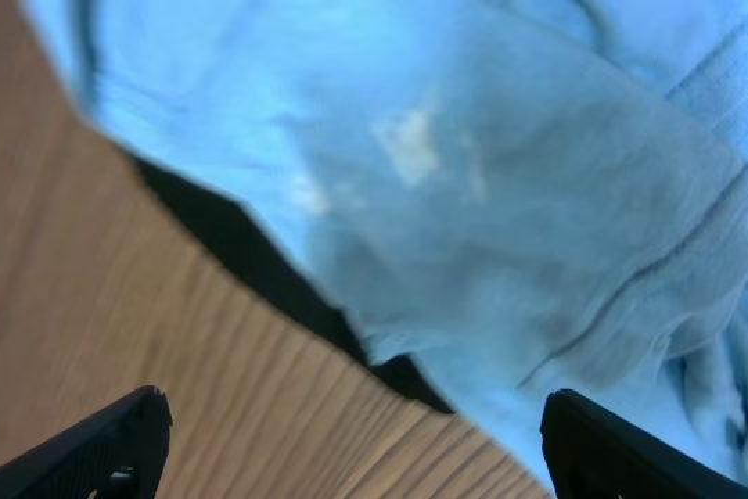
What about the black garment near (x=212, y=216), within 9.4 centimetres of the jaw tips? Answer: no
need to line up on the blue cloth near (x=522, y=215), how much each way
(in centimetres) A rough figure will do. Spell it out. Answer: five centimetres right, then two centimetres up
Along the gripper's pointing direction, how far is the fingertip plane from the blue cloth near (x=522, y=215)? (in centimetres) A rough figure will do. Spell it out. Answer: six centimetres
